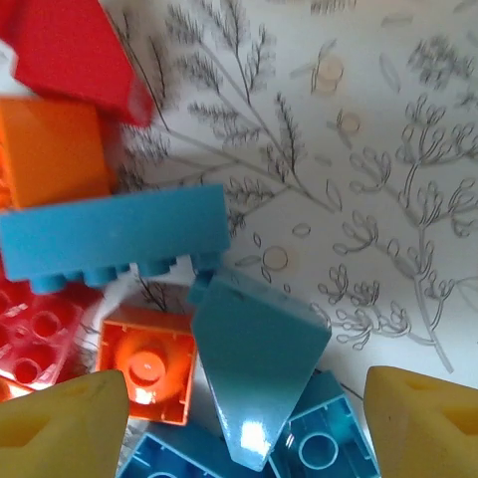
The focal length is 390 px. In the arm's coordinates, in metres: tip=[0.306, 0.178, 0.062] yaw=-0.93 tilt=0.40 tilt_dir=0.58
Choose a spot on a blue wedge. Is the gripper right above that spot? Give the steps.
Blue wedge: pixel (259, 363)
Going straight down, the gripper lands at: (244, 360)
Offset right in the picture ≈ 0.004 m
Offset up in the picture ≈ -0.002 m
Picture right, in the arm's axes = (cos(yaw), sin(yaw)) = (cos(-0.93), sin(-0.93)) = (0.598, -0.802)
Picture up, in the arm's axes = (-sin(yaw), cos(yaw)) = (0.802, 0.598)
Move = offset right × picture right + offset up × picture up = 0.004 × (0.598, -0.802) + (-0.002) × (0.802, 0.598) = (0.001, -0.004) m
Target = tip + move = (0.306, 0.178) + (0.001, -0.004) = (0.307, 0.174) m
Length of the move = √(0.001² + (-0.004)²) = 0.004 m
Lined up (within 0.02 m)? 0.004 < 0.02, so yes
